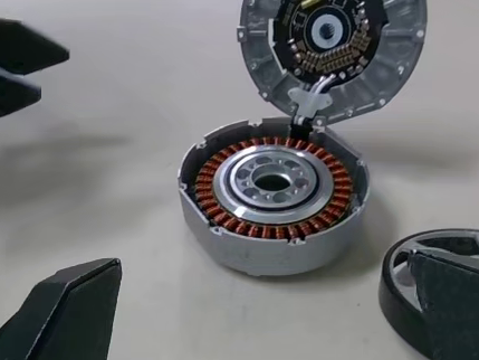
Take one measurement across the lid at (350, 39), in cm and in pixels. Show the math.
True size ≈ 9.1 cm
Opposite edges: (238, 39), (423, 39)
Apparent size = 423 - 238 = 185 px
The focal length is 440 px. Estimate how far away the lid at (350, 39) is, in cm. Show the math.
Distance from the camera = focal length * true size / apparent size = 440 * 9.1 / 185 = 21.6 cm
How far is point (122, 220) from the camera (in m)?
0.239
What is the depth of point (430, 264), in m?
0.095
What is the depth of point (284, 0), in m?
0.223
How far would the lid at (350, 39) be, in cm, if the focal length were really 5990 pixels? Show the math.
Distance from the camera = focal length * true size / apparent size = 5990 * 9.1 / 185 = 294.6 cm
